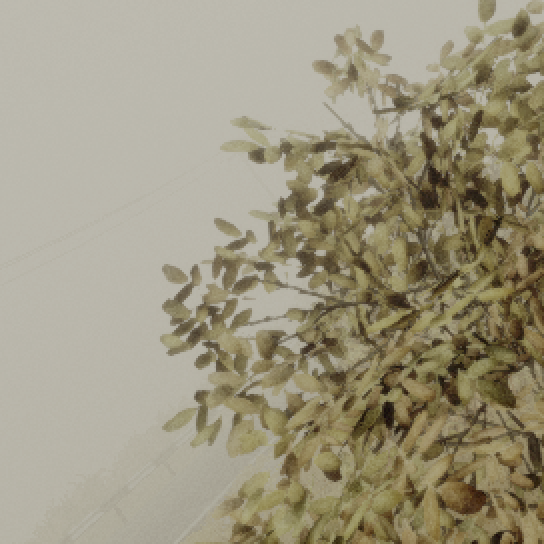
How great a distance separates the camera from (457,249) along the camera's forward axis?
2.85 metres

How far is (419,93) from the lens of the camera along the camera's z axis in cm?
285

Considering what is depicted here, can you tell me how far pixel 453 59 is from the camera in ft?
7.86

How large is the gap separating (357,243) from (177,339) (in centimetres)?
92

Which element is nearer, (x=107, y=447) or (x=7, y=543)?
(x=7, y=543)

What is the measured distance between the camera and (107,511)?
22.0 meters

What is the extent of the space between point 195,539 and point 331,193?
9688 mm

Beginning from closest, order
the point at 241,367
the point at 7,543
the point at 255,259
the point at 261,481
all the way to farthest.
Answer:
the point at 261,481, the point at 241,367, the point at 255,259, the point at 7,543

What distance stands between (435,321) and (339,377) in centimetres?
166

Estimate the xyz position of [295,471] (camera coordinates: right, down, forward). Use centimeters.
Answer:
(11, 66, 239)

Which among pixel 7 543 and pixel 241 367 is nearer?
pixel 241 367

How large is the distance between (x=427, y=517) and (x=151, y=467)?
22589 mm

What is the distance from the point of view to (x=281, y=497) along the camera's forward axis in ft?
7.73

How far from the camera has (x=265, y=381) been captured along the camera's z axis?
2.75 metres

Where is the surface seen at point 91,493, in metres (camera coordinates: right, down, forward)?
(-5.72, 7.20, 25.41)

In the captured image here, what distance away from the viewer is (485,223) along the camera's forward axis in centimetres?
206

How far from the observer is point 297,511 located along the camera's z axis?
2242mm

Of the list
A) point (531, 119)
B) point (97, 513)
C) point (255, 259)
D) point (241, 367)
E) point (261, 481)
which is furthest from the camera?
point (97, 513)

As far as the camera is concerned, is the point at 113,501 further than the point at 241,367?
Yes

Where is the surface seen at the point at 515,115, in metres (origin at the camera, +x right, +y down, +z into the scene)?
(0.93, -0.60, 2.27)

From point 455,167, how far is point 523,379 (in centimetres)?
646
